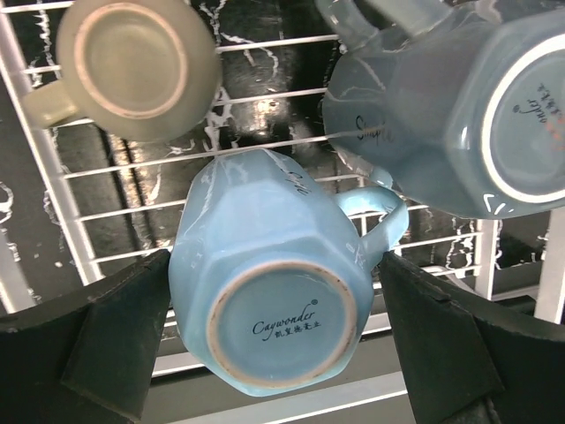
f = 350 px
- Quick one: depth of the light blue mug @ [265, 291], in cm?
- 9.3 cm.
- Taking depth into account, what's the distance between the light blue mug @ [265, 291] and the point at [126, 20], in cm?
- 10.7 cm.
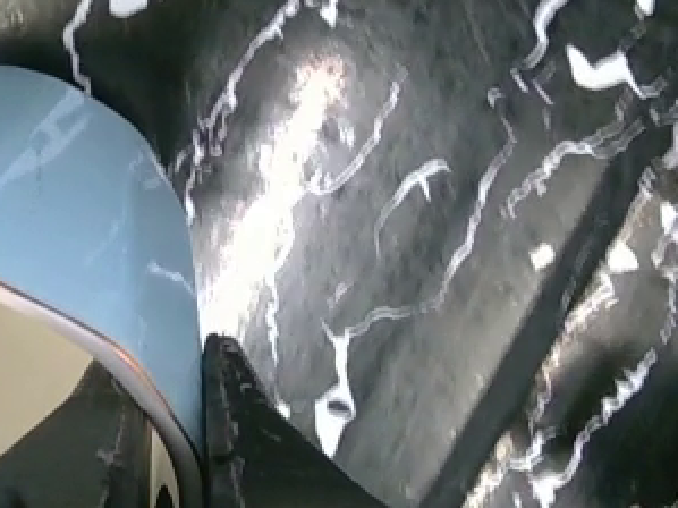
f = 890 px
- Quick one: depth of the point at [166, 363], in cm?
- 10.6 cm.
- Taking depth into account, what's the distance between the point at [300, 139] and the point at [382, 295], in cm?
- 4.7 cm.
